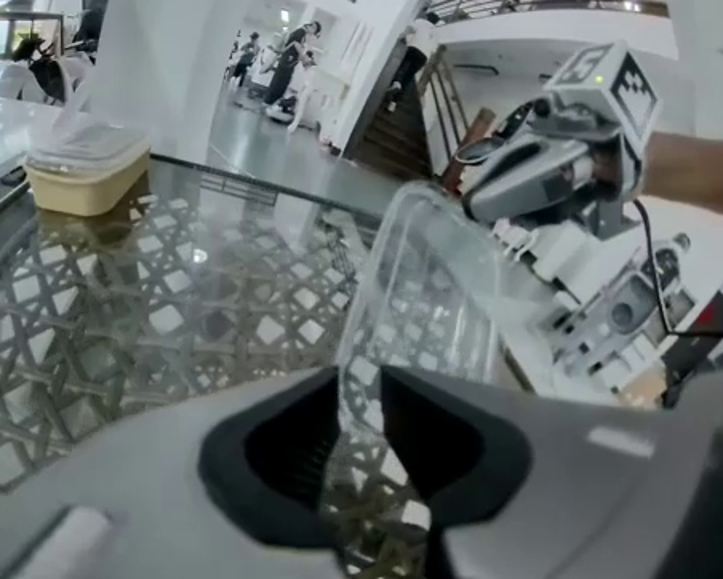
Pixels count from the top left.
[request] How much farther into the scene does pixel (x=375, y=192) lie than pixel (x=211, y=112)?
1) 4.8 feet
2) 7.1 feet
3) 10.6 feet
[reply] 1
[request] From the camera's point of view, which is nearer: pixel (x=514, y=248) or pixel (x=247, y=136)?
1) pixel (x=247, y=136)
2) pixel (x=514, y=248)
[reply] 1
[request] What depth does the camera see pixel (x=285, y=61) at?
1) 4.8 feet
2) 8.0 feet
3) 13.2 feet
[reply] 2
